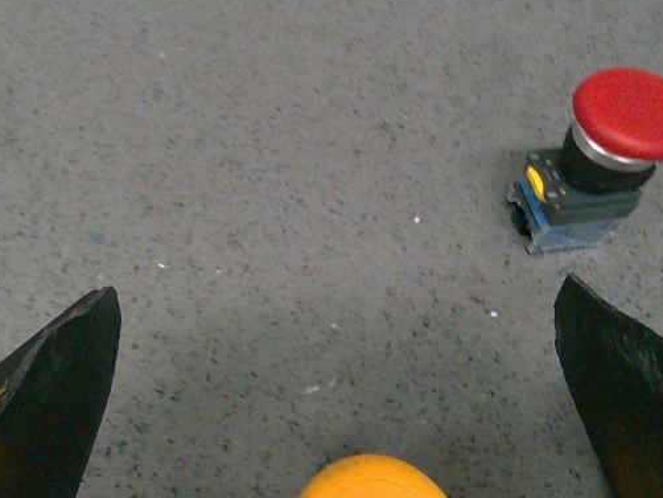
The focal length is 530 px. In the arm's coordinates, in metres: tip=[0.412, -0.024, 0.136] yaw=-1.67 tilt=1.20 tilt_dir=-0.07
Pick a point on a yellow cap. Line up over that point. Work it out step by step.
Yellow cap: pixel (373, 480)
Going straight down, the gripper lands at: (316, 432)
Error right in the image ≈ 0.010 m
Error up in the image ≈ -0.027 m
Image right, in the arm's axes = (cos(yaw), sin(yaw)) = (cos(-1.67), sin(-1.67)) = (-0.099, -0.995)
Image up, in the arm's axes = (-sin(yaw), cos(yaw)) = (0.995, -0.099)
Move = error right * image right + error up * image up = 0.010 * (-0.099, -0.995) + (-0.027) * (0.995, -0.099) = (-0.028, -0.007) m
Target = tip + move = (0.412, -0.024) + (-0.028, -0.007) = (0.384, -0.031) m
Length of the move = sqrt((-0.028)^2 + (-0.007)^2) = 0.029 m
Lined up already (within 0.02 m)? 0.029 >= 0.02, so no
